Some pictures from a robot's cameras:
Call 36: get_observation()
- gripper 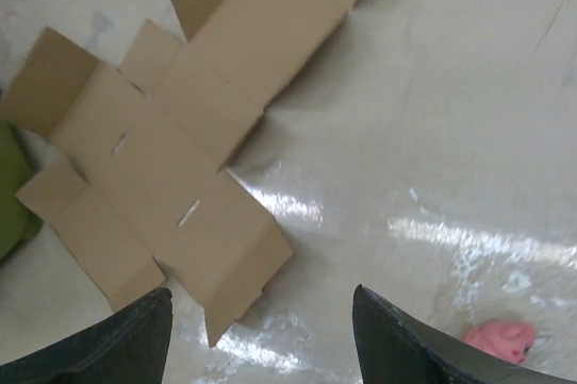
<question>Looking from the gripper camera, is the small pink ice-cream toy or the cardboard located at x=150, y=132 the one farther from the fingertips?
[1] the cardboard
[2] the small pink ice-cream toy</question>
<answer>1</answer>
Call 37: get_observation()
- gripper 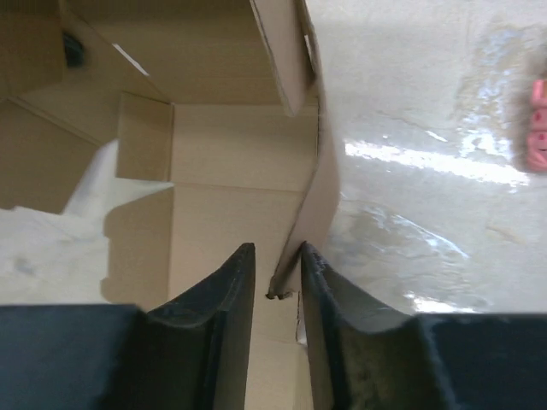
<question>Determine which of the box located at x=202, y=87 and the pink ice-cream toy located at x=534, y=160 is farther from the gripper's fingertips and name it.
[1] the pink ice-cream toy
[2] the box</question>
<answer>1</answer>
